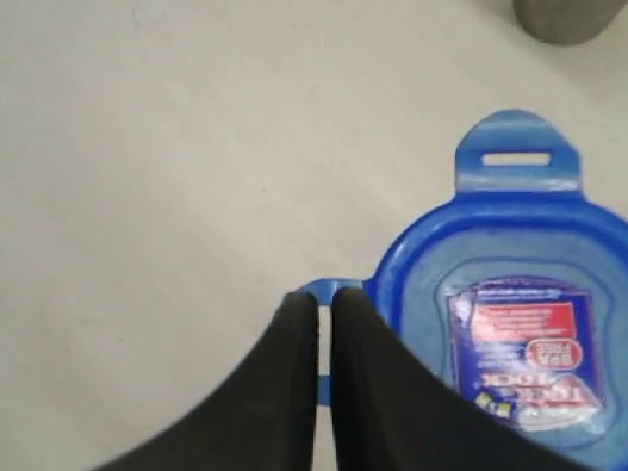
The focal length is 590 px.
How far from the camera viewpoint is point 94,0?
0.396 meters

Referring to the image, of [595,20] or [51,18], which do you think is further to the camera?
[51,18]

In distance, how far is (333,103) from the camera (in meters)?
0.366

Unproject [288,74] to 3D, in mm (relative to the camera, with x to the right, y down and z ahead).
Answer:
(-16, -104, 373)

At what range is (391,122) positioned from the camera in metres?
0.360

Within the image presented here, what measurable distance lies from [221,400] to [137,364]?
0.283 meters

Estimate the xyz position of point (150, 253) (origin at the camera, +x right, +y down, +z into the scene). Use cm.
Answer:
(-9.8, 1.1, 35.3)

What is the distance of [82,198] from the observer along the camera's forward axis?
1.195ft

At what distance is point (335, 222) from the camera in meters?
0.349

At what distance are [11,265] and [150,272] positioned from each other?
87mm

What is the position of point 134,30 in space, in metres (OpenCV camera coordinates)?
(-0.122, -0.139, 0.389)

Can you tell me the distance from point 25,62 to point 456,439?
16.12 inches

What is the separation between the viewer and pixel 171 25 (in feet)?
1.271

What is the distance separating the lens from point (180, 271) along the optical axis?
1.147ft

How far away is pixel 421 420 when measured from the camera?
71 millimetres

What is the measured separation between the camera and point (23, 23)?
396 millimetres

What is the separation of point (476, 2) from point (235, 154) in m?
0.182

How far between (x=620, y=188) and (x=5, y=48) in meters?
0.401

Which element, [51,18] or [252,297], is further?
[51,18]

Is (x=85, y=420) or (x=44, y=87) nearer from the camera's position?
(x=85, y=420)

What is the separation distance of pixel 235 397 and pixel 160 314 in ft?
0.922
